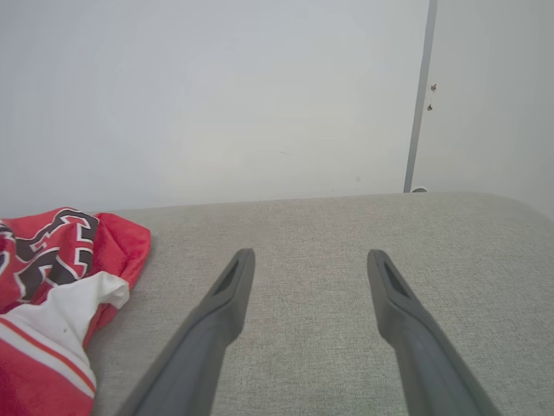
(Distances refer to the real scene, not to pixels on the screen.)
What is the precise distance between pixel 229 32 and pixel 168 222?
32.1 centimetres

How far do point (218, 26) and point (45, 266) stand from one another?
1.380ft

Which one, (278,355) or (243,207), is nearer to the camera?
(278,355)

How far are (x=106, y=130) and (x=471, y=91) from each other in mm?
714

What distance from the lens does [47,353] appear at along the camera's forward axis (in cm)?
16.9

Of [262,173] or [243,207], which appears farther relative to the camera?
[262,173]

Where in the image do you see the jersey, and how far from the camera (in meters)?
(13, 289), 0.200 meters

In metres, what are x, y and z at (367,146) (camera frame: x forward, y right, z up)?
(0.549, 0.178, 0.121)

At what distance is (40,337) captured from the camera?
174 millimetres

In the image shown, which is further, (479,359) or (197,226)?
(197,226)

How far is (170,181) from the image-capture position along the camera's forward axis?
60.2 centimetres

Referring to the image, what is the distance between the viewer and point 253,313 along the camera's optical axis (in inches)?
9.17

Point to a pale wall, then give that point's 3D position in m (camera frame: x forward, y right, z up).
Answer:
(227,104), at (0.525, -0.088, 0.185)

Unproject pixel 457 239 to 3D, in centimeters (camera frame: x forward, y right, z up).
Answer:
(29.2, 19.6, -3.5)

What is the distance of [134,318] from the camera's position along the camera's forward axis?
9.54 inches

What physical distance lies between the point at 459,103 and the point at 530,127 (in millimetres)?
186

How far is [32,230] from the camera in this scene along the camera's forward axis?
0.813 feet

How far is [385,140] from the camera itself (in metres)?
0.542

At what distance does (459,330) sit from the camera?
7.85 inches
